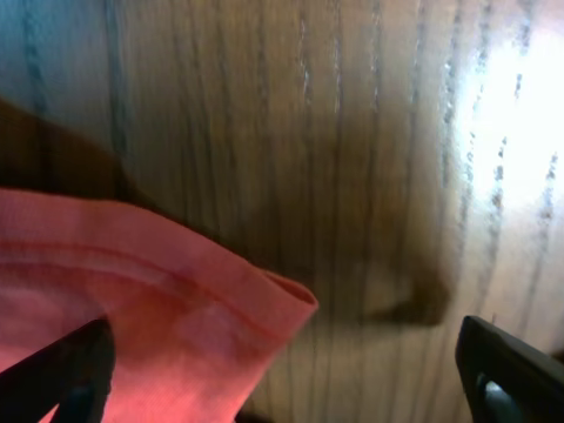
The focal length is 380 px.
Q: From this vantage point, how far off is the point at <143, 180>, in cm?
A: 8.5 cm
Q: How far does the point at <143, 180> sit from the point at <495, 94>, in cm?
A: 7.4 cm
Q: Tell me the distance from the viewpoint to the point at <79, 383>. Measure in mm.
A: 82 mm
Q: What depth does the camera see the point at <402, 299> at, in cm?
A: 9.8 cm
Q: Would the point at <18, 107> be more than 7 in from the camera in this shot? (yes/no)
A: no
